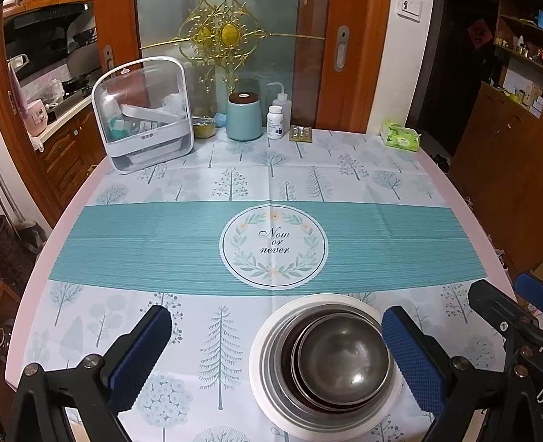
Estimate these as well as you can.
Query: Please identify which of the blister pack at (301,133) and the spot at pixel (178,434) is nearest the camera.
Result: spot at pixel (178,434)
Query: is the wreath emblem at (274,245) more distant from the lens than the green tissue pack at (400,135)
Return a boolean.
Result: false
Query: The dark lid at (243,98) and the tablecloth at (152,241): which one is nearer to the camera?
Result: tablecloth
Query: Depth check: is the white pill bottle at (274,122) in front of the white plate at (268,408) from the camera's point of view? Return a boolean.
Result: false
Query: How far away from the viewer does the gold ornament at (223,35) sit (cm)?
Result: 60.6
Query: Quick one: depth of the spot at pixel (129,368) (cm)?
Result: 6.7
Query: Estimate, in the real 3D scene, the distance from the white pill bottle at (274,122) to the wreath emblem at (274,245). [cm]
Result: 42.4
